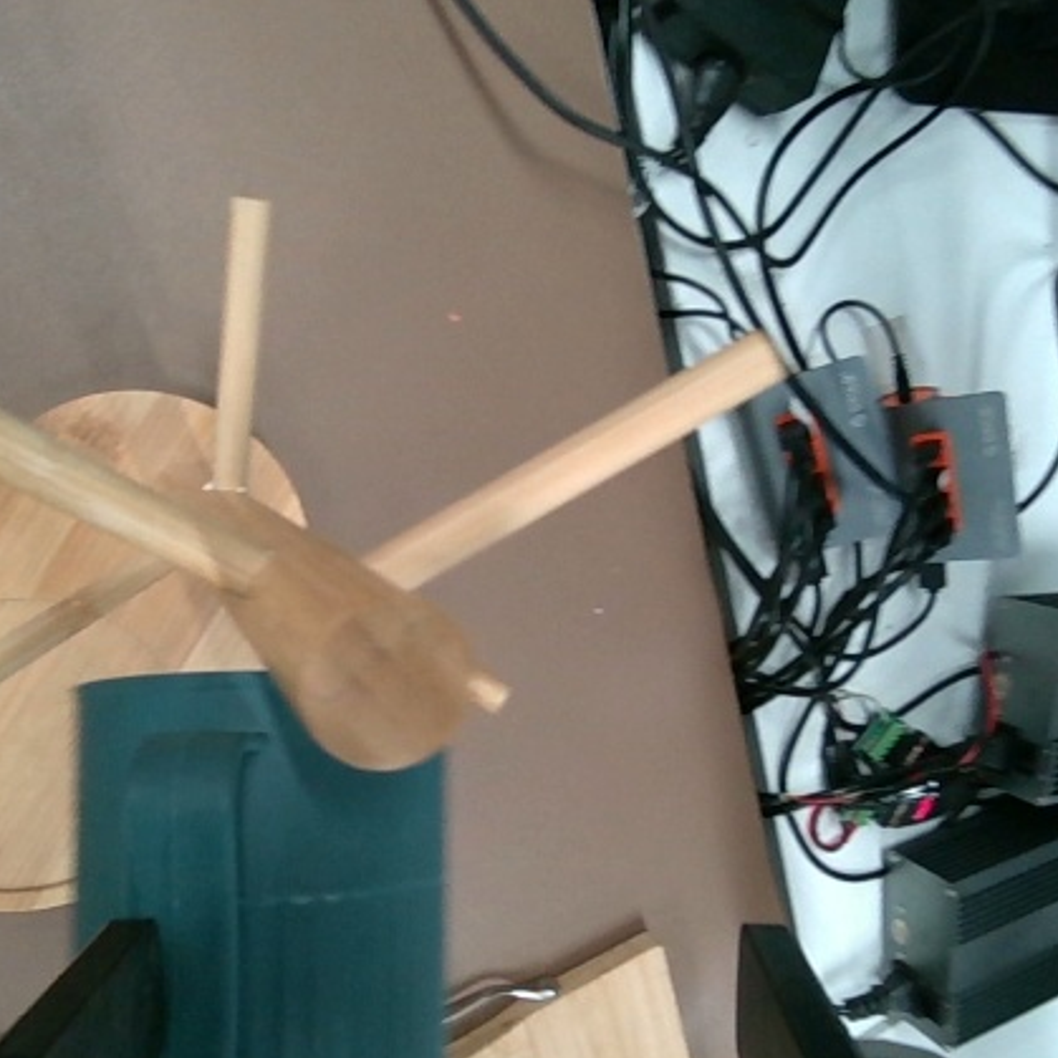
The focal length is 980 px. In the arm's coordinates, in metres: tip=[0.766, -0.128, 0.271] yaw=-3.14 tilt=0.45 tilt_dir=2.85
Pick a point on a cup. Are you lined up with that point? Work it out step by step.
Cup: at (291, 955)
Where the gripper would land: (439, 967)
Error right in the image ≈ -0.026 m
Error up in the image ≈ 0.012 m
Image right, in the arm's axes = (cos(yaw), sin(yaw)) = (cos(-3.14), sin(-3.14)) = (-1.000, -0.002)
Image up, in the arm's axes = (-sin(yaw), cos(yaw)) = (0.002, -1.000)
Move = error right × image right + error up × image up = -0.026 × (-1.000, -0.002) + 0.012 × (0.002, -1.000) = (0.026, -0.012) m
Goal = tip + move = (0.766, -0.128) + (0.026, -0.012) = (0.792, -0.140) m
Distance to move = √(0.026² + (-0.012)²) = 0.029 m
Lined up (within 0.02 m)? 0.029 ≥ 0.02, so no
